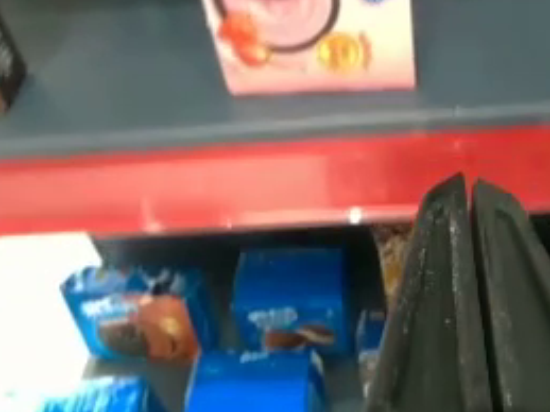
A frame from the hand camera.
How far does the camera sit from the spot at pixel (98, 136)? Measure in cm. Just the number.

37.3

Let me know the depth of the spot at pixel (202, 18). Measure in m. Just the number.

0.442

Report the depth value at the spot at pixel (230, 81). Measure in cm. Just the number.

36.7

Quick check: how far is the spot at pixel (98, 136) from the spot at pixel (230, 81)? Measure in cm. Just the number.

7.0

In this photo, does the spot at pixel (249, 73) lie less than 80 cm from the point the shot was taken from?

yes

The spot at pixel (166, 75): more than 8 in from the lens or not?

yes

